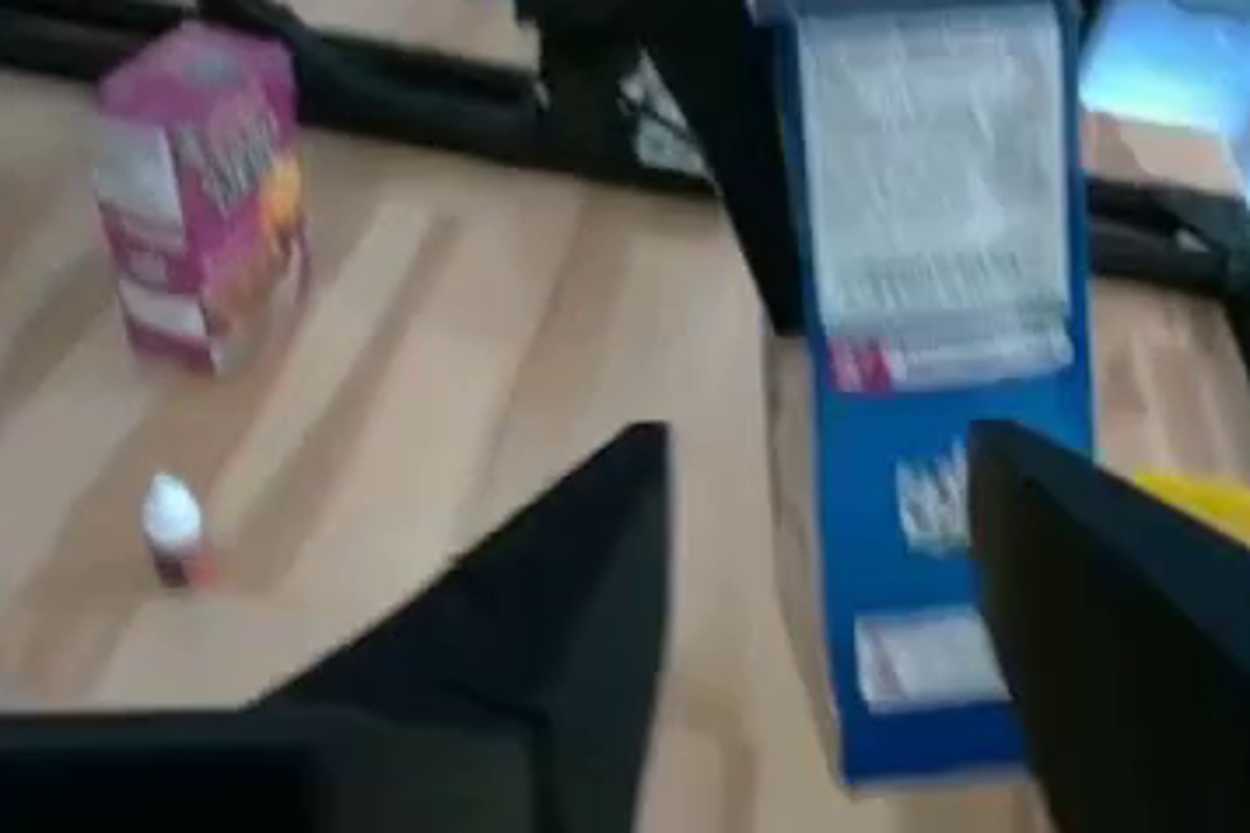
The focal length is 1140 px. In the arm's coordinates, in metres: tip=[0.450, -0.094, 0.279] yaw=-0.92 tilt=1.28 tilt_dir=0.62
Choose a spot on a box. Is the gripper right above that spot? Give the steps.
Box: pixel (201, 187)
Going straight down, the gripper lands: below the picture
Offset right in the picture ≈ -0.193 m
Offset up in the picture ≈ 0.284 m
Picture right, in the arm's axes = (cos(yaw), sin(yaw)) = (cos(-0.92), sin(-0.92)) = (0.606, -0.796)
Picture up, in the arm's axes = (-sin(yaw), cos(yaw)) = (0.796, 0.606)
Move = offset right · picture right + offset up · picture up = -0.193 · (0.606, -0.796) + 0.284 · (0.796, 0.606) = (0.109, 0.326) m
Goal = tip + move = (0.450, -0.094) + (0.109, 0.326) = (0.559, 0.232) m
Distance to move = √(0.109² + 0.326²) = 0.344 m
Lined up (within 0.02 m)? 0.344 ≥ 0.02, so no
